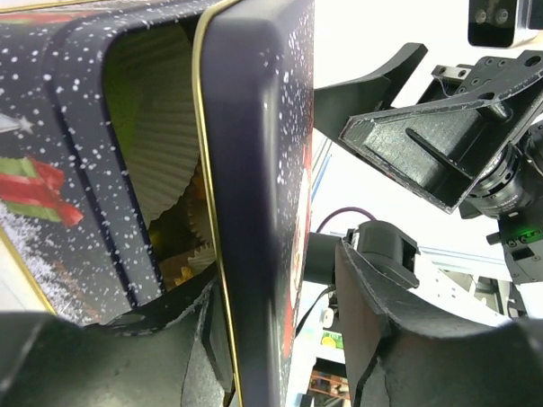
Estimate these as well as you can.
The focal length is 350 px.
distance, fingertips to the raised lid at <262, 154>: 74 mm
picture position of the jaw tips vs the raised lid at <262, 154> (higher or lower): lower
